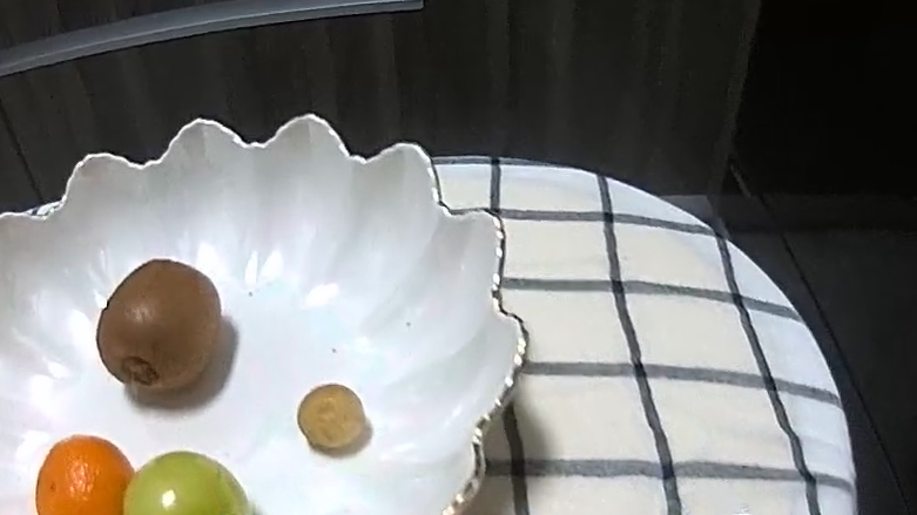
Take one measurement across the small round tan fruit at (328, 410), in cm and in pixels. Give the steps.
True size ≈ 2.8 cm
Edge pixels: (320, 385), (342, 452)
Size in the image = √((342 - 320)² + (452 - 385)²) = 71 px
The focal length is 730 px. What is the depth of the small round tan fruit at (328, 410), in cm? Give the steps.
Depth = focal length × true size / size in the image = 730 × 2.8 / 71 = 28.8 cm
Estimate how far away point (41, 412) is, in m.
0.306
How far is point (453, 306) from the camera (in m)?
0.302
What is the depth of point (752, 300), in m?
0.357
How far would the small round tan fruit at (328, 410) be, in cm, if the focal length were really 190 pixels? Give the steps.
Depth = focal length × true size / size in the image = 190 × 2.8 / 71 = 7.5 cm
